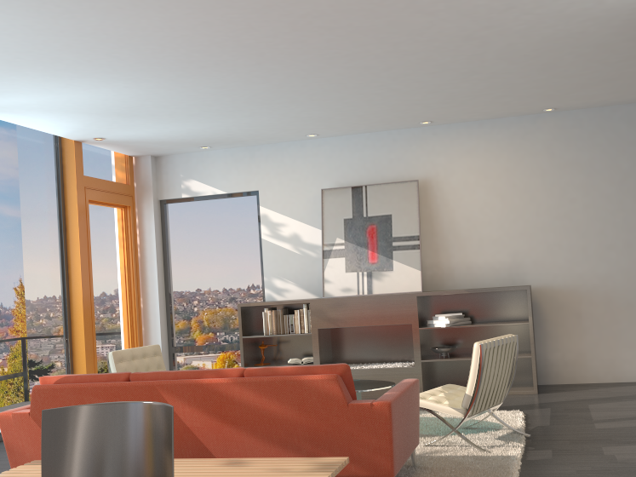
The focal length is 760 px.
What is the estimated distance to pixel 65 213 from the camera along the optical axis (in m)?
8.81

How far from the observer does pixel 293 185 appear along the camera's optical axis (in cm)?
956

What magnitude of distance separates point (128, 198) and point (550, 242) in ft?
17.3

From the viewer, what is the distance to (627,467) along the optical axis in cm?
479

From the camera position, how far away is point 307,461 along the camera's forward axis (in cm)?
413

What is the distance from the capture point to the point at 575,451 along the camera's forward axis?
5.33 metres

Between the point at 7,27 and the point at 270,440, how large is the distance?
320 centimetres

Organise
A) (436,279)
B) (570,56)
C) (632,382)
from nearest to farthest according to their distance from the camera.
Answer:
1. (570,56)
2. (632,382)
3. (436,279)

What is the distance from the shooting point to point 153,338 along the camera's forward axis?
989 centimetres

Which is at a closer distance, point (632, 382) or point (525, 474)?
point (525, 474)

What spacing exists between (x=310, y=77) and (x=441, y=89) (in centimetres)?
143

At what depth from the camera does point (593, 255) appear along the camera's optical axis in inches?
333

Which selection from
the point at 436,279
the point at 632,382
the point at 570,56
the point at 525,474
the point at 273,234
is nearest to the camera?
the point at 525,474

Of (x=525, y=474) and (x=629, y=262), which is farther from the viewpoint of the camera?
(x=629, y=262)

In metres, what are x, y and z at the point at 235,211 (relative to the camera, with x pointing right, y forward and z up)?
(-1.06, 9.85, 0.34)

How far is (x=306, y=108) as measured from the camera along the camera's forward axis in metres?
7.86

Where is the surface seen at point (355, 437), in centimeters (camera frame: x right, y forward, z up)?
(22, 431, -114)

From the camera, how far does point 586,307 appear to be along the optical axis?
8.47 m

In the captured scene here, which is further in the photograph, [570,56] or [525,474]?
[570,56]

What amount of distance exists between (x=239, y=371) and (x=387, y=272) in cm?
448

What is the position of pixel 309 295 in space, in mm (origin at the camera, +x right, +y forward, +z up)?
(-104, 9433, -718)

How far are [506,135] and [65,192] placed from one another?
5.14m

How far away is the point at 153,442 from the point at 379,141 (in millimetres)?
7126
